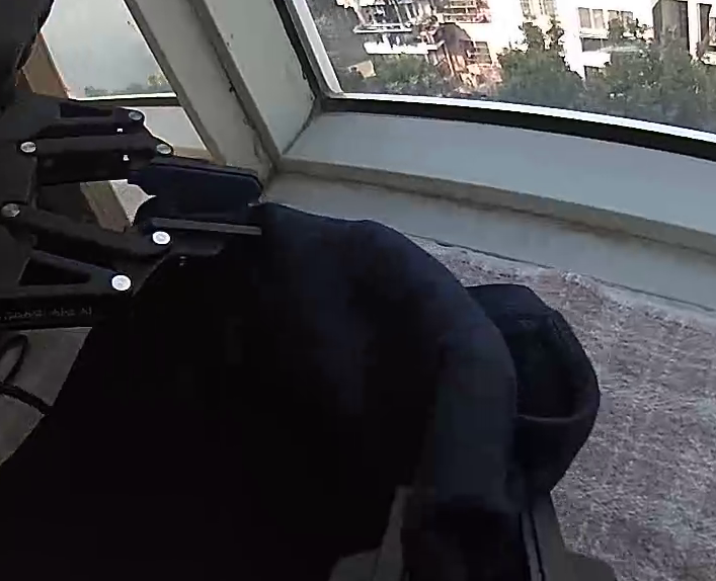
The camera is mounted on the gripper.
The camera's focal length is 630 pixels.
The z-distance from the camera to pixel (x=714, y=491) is 16.2 centimeters.
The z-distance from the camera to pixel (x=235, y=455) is 20.8 centimeters.
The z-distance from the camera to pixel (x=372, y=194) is 31.9 centimeters.
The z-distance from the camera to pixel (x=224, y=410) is 21.8 centimeters.
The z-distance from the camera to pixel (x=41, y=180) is 24.2 centimeters.
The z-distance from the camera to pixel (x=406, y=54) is 29.7 centimeters.
